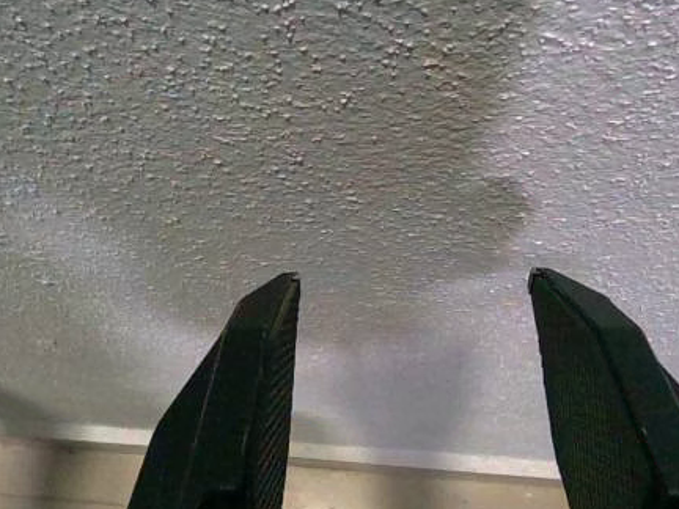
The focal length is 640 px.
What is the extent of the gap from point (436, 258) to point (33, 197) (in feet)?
0.363

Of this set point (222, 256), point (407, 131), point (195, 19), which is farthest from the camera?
point (222, 256)

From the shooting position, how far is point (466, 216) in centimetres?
16.2

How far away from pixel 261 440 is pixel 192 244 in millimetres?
118

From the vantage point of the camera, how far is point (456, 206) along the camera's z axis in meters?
0.158

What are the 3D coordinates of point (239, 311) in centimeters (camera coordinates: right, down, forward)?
(-1.5, 0.9, 9.8)

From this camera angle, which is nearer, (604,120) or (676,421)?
(676,421)

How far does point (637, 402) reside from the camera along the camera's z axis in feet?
0.243

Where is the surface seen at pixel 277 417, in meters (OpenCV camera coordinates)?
(-0.008, 0.022, 0.088)

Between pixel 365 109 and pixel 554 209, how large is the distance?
6.0cm

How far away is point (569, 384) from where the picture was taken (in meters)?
0.093

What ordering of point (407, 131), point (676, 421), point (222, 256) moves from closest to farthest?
point (676, 421) < point (407, 131) < point (222, 256)

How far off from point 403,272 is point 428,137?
0.070m

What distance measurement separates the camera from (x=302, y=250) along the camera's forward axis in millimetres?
185

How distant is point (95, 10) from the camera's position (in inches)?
4.15

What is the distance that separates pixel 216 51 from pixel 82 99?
0.035 m

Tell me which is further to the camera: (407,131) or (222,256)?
(222,256)

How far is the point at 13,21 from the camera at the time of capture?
0.352 feet

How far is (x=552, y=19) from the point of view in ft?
0.340

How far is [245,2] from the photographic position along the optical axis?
10.1cm

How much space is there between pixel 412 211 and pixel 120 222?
82mm

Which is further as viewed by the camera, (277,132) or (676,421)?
(277,132)

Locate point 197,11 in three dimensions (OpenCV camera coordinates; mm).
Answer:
(-23, -40, 103)
